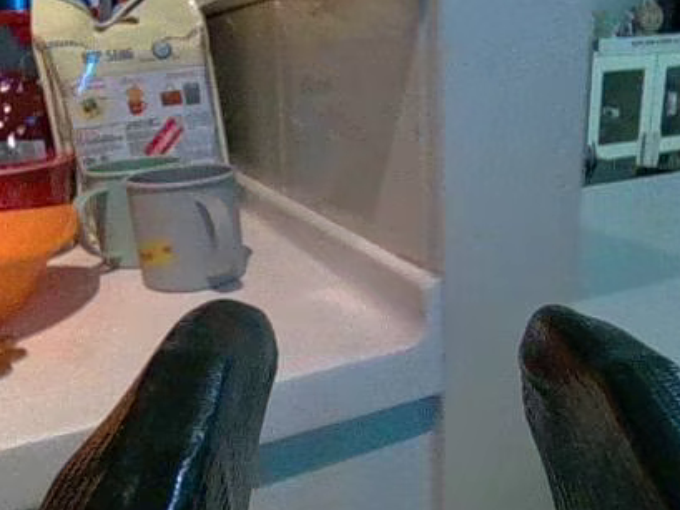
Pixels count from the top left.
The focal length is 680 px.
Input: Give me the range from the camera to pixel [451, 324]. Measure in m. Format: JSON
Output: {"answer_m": 0.385}
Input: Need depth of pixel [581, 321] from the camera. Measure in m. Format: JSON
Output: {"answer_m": 0.091}
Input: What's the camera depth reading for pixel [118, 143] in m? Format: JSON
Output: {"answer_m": 0.609}
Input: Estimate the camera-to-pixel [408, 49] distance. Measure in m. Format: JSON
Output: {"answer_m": 0.358}
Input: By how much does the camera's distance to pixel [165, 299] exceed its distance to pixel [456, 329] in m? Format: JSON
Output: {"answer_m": 0.088}
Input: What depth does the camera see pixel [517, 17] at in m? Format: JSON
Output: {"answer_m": 0.342}
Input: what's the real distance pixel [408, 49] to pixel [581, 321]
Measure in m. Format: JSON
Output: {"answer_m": 0.292}
